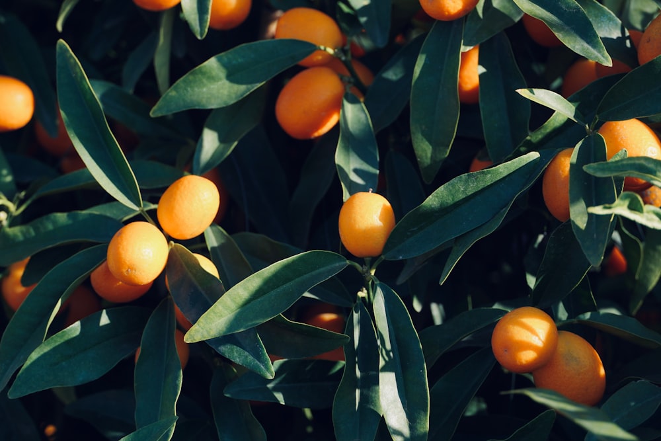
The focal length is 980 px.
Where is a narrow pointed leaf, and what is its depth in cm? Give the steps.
Position in the image: (92, 131)
Endpoints: (58, 41), (131, 207)
Apparent size = √((131 - 58)² + (207 - 41)²) = 181 px
Actual size ≈ 8.7 cm
Depth = focal length · actual size / apparent size = 980 · 8.7 / 181 = 47.1 cm
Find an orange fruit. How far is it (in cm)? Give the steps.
Position in the image: (573, 370)
Endpoints: (555, 349), (598, 402)
Apparent size = √((598 - 555)² + (402 - 349)²) = 68 px
Actual size ≈ 3.0 cm
Depth = focal length · actual size / apparent size = 980 · 3.0 / 68 = 43.2 cm
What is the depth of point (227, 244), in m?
0.481
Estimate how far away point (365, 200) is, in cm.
44.3
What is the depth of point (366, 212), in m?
0.441
